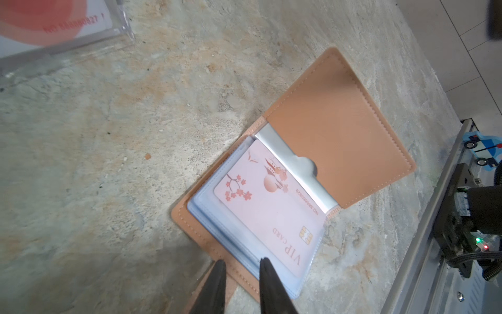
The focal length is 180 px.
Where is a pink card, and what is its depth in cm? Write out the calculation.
Location: (260, 192)
Edges: (234, 165), (315, 246)
Size in pixels = √((315 − 234)² + (246 − 165)²) = 115 px
Physical size ≈ 8.3 cm
Distance = focal length × physical size ÷ size in pixels = 180 × 8.3 ÷ 115 = 13.0 cm
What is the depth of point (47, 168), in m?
0.085
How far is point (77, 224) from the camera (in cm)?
8.6
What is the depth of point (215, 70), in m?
0.141
